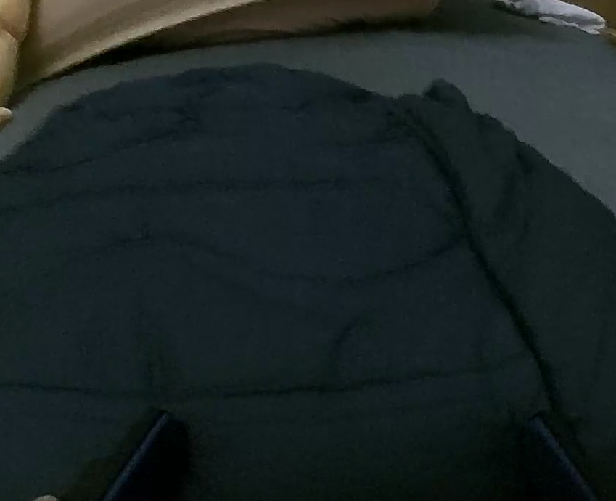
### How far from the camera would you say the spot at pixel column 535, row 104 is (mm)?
404 mm.

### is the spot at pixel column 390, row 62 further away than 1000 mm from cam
Nope.

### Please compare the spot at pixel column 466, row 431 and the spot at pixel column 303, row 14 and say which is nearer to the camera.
The spot at pixel column 466, row 431.

